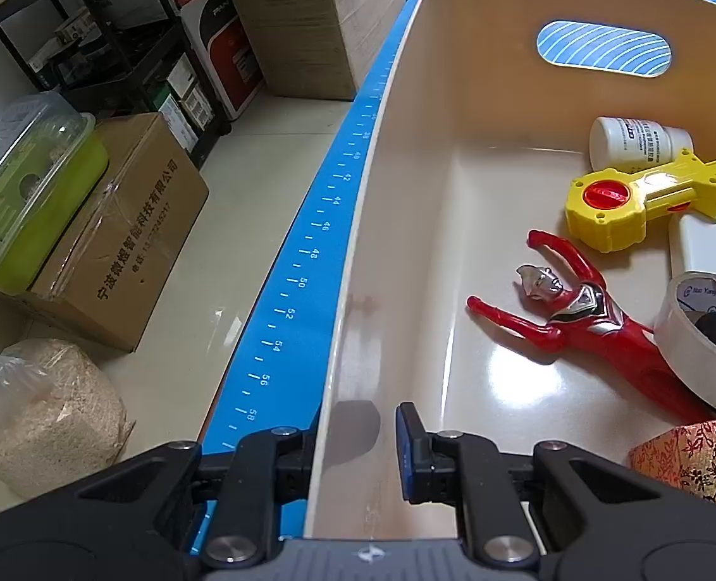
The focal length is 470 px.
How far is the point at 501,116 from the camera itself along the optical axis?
0.853 ft

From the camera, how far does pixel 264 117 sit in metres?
1.030

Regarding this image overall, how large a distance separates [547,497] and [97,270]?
76.2 centimetres

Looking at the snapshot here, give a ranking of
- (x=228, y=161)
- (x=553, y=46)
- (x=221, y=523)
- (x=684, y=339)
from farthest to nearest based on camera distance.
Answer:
(x=228, y=161) → (x=553, y=46) → (x=684, y=339) → (x=221, y=523)

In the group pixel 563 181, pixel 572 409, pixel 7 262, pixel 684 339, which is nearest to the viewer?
pixel 684 339

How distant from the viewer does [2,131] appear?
594mm

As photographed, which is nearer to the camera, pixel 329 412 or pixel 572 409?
pixel 329 412

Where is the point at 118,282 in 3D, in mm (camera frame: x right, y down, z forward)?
(-409, -14, 730)

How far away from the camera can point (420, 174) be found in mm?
188

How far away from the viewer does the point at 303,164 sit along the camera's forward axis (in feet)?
3.056

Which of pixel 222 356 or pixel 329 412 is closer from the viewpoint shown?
pixel 329 412

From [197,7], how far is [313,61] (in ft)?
0.921

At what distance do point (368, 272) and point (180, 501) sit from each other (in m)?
0.076

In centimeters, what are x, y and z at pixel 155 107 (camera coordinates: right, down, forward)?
(-40.1, -36.0, 81.7)

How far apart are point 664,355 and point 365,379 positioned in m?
0.124

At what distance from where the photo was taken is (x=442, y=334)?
21.7cm

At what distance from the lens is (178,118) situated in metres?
0.887

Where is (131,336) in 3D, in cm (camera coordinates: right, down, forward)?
(-40.8, 8.1, 77.4)

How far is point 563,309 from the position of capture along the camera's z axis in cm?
20.3

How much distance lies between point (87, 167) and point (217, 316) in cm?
34.6

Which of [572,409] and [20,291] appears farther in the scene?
[20,291]

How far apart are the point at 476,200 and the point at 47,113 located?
2.281 ft

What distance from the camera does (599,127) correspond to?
23.3cm
